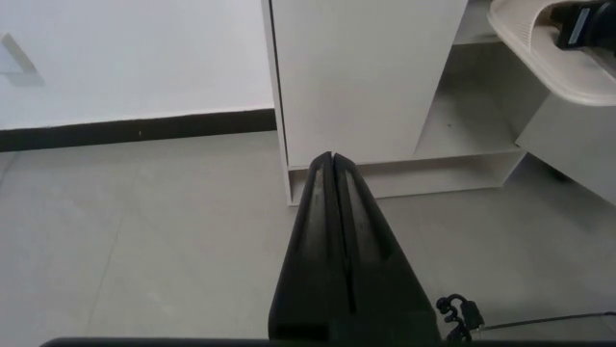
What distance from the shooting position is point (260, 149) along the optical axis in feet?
2.506

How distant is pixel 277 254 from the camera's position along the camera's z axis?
0.611 m

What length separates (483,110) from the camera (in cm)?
65.3

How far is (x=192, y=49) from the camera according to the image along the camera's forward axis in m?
0.635

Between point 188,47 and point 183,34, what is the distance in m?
0.027

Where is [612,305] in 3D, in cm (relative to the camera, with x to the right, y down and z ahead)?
(54.4, 22.8, 55.0)

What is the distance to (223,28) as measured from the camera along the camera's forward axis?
0.609 meters

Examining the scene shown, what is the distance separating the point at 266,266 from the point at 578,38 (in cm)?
55.1

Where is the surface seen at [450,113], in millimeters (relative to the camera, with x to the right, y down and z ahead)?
(301, -132, 651)

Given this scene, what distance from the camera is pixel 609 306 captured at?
54.7 cm

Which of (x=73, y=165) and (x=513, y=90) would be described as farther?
(x=73, y=165)

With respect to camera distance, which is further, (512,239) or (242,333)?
(512,239)

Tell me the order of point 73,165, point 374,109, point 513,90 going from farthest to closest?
1. point 73,165
2. point 513,90
3. point 374,109

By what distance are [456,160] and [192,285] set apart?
61.7 cm

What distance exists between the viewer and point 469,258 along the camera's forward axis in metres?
0.607

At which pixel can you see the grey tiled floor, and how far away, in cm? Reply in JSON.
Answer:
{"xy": [144, 240], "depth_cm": 63.3}

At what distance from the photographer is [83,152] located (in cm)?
76.5

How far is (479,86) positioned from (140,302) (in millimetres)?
815
